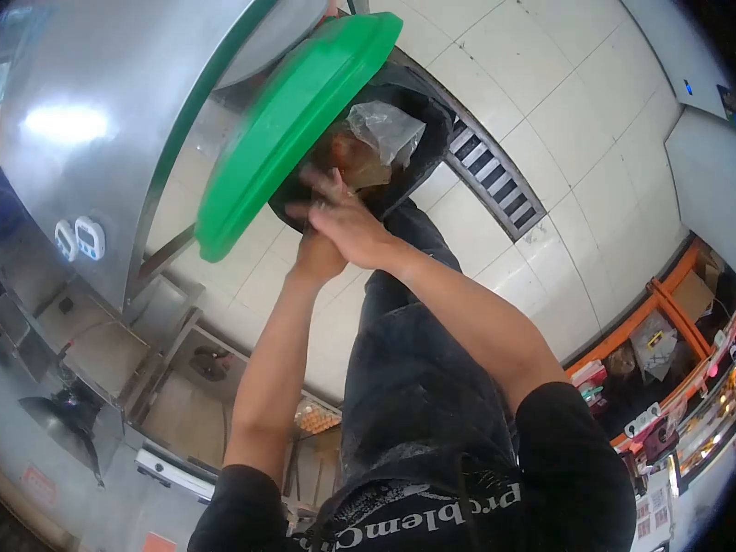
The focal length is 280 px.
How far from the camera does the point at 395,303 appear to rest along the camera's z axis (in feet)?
2.429

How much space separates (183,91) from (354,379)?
0.598 metres

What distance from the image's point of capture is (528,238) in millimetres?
1169

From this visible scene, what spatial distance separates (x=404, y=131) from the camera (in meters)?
0.554

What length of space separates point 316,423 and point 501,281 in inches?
56.45

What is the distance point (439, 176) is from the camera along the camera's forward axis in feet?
3.250

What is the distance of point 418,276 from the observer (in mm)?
392

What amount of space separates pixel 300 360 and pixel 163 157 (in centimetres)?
33.4

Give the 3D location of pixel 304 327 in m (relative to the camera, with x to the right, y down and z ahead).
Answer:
(-0.095, 0.077, 0.411)

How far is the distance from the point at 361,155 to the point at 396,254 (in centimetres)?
35.8

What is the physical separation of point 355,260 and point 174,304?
1399 millimetres

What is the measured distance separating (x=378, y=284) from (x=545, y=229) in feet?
2.924

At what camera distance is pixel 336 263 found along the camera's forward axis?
442 mm

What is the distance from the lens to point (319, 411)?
167.5cm

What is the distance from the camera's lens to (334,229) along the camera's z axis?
37.3 centimetres

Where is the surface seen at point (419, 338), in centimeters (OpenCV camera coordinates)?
(10.6, 12.7, 56.1)

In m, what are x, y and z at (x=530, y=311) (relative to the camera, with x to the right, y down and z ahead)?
(0.864, 0.180, 1.311)

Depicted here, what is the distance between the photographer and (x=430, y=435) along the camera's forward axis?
0.415 metres
